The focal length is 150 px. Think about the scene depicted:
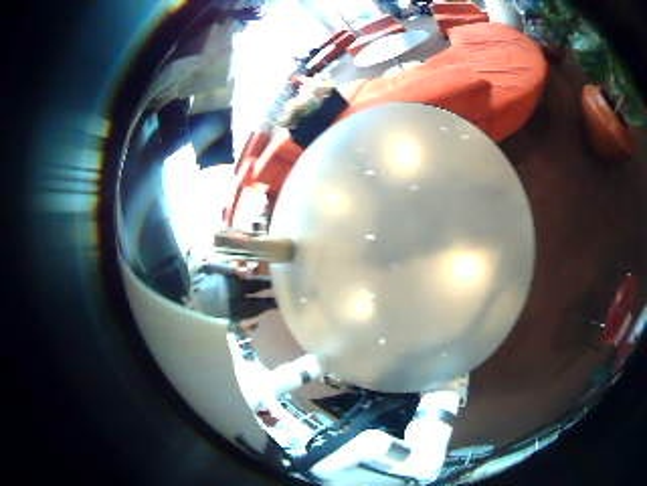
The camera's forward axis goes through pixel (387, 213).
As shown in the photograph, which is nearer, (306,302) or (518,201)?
(518,201)

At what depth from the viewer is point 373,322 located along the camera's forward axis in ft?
1.016

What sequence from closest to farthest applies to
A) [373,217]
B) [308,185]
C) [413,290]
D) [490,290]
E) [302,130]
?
[490,290]
[413,290]
[373,217]
[308,185]
[302,130]

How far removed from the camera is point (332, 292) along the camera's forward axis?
377 mm

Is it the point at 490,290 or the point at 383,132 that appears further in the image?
the point at 383,132

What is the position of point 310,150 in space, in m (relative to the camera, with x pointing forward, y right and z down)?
(0.568, -0.330, -0.267)

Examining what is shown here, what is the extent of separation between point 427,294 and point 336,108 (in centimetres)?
94.4

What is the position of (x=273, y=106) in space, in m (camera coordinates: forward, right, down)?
(3.172, -3.409, -3.207)

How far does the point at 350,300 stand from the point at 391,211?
248 mm

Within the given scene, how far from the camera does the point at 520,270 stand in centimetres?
21.3

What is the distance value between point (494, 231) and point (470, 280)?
0.102 m

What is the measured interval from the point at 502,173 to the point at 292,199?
690 mm

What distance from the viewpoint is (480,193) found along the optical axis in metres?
0.272

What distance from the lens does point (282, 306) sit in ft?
1.557

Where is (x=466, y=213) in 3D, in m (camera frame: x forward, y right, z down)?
(0.277, 0.152, -0.001)

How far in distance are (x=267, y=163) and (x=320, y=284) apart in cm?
156.1

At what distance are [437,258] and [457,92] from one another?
0.649 metres

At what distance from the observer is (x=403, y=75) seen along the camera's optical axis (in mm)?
937

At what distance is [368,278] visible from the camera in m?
0.338

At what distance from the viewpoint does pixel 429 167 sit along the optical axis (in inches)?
12.90

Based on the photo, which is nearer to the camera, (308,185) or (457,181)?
(457,181)

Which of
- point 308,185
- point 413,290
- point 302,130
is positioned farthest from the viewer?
point 302,130

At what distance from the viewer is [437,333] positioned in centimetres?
24.8
